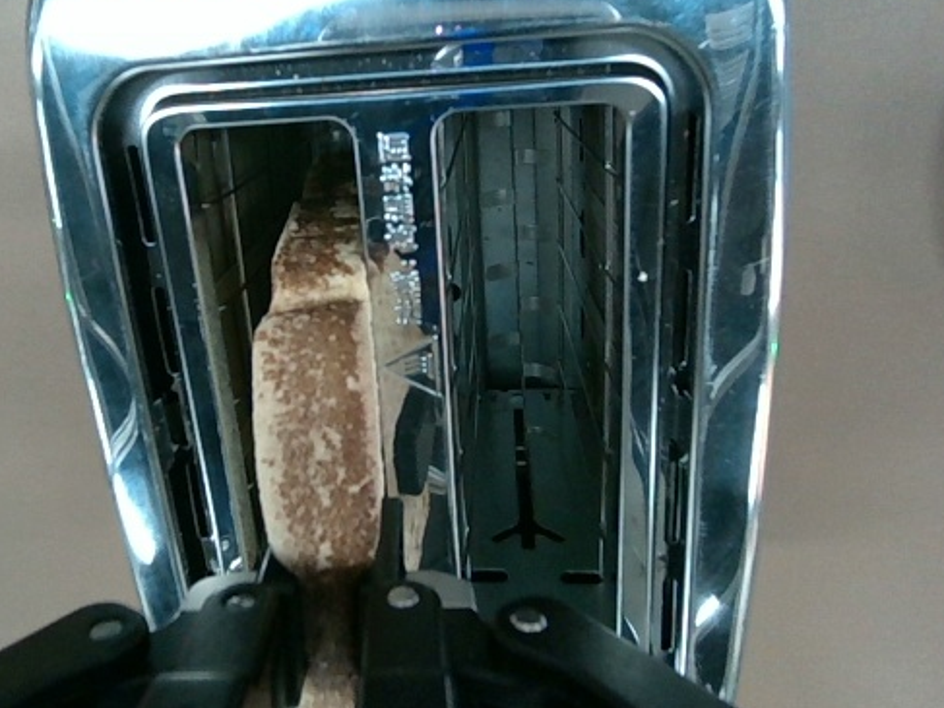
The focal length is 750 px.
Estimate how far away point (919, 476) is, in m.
0.35
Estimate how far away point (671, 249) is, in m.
0.15
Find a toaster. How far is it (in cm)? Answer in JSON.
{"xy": [497, 2], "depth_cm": 13.4}
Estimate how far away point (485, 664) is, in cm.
10.9
